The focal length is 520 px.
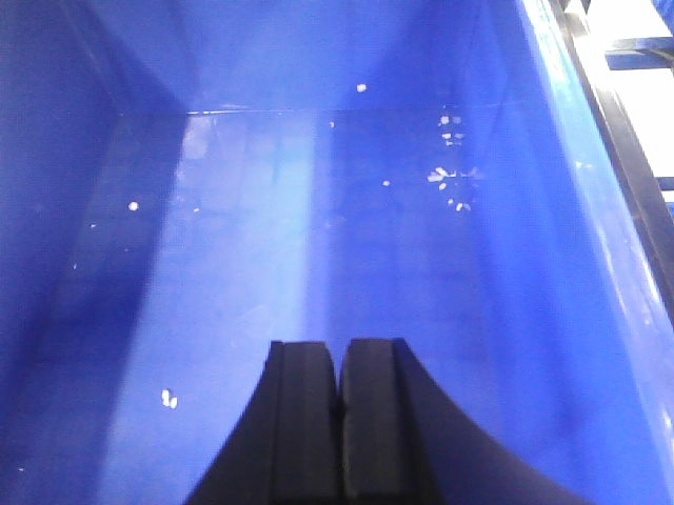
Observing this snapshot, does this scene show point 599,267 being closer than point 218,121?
Yes

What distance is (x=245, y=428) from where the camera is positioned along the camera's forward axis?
0.08m

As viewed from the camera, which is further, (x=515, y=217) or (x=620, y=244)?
(x=515, y=217)

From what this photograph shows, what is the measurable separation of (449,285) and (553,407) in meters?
0.14

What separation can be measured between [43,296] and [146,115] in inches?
7.97

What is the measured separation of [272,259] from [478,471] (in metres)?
0.34

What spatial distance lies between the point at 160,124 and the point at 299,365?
43.9 cm

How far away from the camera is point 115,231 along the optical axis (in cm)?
41.9

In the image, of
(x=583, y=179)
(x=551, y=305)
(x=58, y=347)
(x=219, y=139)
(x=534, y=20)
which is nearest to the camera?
(x=583, y=179)

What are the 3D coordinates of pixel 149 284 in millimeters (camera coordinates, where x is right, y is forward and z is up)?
(-141, 390, -36)

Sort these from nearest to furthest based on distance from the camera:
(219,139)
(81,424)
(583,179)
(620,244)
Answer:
(620,244), (583,179), (81,424), (219,139)

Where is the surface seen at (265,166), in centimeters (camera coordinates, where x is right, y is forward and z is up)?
(-6.3, 45.7, 6.2)

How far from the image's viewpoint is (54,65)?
39.3 centimetres

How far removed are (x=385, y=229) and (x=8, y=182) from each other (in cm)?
26.4

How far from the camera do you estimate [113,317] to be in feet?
1.23

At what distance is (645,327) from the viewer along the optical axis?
178 mm

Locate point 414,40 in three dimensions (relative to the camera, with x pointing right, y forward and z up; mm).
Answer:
(65, 438, 165)

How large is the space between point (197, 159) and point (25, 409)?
0.766 feet

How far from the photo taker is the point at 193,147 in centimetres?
47.1

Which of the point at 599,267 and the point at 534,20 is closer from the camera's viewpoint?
the point at 599,267

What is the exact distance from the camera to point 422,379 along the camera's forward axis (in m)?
0.10

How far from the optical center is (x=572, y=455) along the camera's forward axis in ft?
0.76

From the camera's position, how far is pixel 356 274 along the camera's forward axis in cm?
39.0
